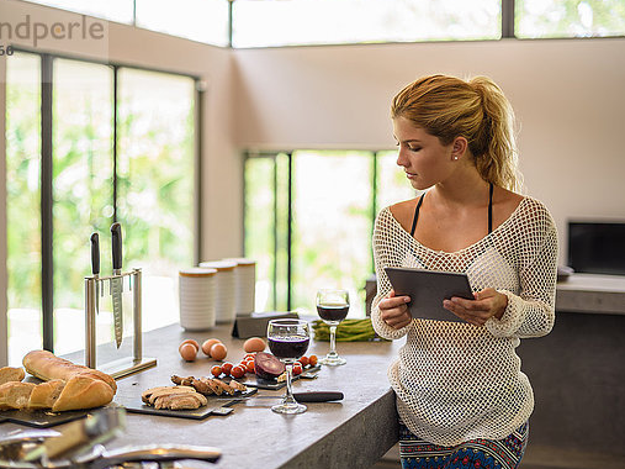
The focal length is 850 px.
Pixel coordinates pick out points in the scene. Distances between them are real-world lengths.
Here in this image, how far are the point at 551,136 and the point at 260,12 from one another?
115 inches

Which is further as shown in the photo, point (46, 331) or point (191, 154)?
point (191, 154)

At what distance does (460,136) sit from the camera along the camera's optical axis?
7.08 feet

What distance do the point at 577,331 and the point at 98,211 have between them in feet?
12.4

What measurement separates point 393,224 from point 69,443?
115 centimetres

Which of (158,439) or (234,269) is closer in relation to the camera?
(158,439)

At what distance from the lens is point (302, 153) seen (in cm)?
811

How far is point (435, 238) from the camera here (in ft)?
7.26

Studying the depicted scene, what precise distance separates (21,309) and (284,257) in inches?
120

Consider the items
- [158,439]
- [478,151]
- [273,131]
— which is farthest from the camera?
[273,131]

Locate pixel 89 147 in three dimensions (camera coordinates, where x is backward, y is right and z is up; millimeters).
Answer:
(-6235, -1643, 640)

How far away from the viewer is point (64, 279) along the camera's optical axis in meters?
5.93

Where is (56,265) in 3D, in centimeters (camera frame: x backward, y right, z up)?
(-583, -177, -22)

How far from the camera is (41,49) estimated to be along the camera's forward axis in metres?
5.62

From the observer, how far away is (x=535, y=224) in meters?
2.12

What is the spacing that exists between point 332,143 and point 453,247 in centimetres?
573

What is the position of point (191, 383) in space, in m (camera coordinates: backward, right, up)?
(-2.16, -0.31, -0.38)

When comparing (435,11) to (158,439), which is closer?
(158,439)

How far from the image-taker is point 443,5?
24.5 feet

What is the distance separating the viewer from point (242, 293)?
3327 millimetres

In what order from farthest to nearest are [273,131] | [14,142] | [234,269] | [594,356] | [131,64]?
[273,131], [131,64], [14,142], [594,356], [234,269]

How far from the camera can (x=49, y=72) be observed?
5.71 meters

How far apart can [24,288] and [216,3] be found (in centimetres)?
354
